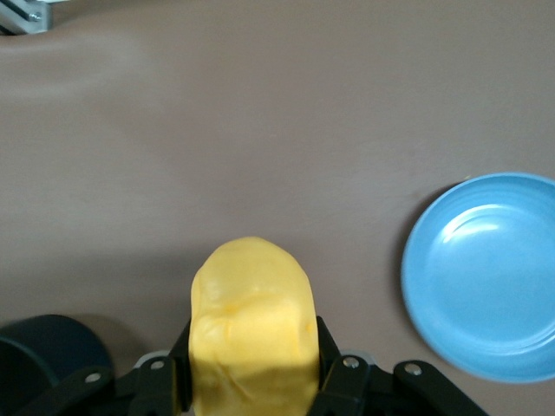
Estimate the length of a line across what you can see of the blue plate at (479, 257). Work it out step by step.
Physical size ≈ 19.2 cm
Opposite edges: (478, 178), (478, 375)
Apparent size = 375 − 178 = 197 px
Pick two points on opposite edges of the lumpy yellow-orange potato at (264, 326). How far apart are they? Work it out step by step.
Physical size ≈ 4.8 cm
Opposite edges: (191, 326), (316, 326)
Apparent size = 316 − 191 = 125 px
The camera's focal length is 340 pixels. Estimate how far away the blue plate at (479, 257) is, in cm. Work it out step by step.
Depth = focal length × physical size ÷ apparent size = 340 × 19.2 ÷ 197 = 33.1 cm
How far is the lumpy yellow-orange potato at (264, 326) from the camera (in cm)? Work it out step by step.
Depth = focal length × physical size ÷ apparent size = 340 × 4.8 ÷ 125 = 13.1 cm
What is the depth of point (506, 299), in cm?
33.2
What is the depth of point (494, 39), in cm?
35.5
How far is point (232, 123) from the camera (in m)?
0.374
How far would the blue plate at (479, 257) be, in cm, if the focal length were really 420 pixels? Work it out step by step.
Depth = focal length × physical size ÷ apparent size = 420 × 19.2 ÷ 197 = 40.9 cm
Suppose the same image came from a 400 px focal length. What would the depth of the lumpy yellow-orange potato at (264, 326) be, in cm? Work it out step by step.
Depth = focal length × physical size ÷ apparent size = 400 × 4.8 ÷ 125 = 15.4 cm
